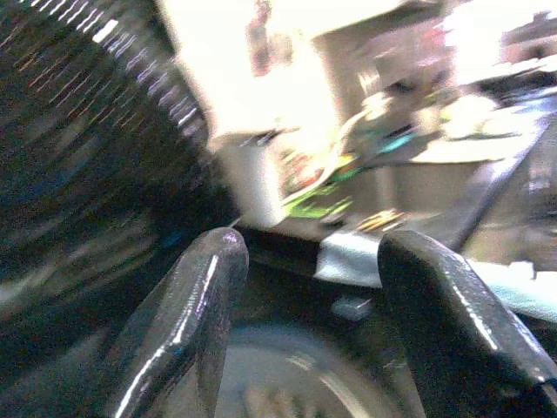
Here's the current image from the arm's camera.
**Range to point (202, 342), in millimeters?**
64

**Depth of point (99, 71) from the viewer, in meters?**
0.42

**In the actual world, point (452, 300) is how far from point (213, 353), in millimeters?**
48

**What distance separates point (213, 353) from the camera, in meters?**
0.07

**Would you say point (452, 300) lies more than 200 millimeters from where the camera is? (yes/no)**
No.

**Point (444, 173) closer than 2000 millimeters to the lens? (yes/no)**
Yes.

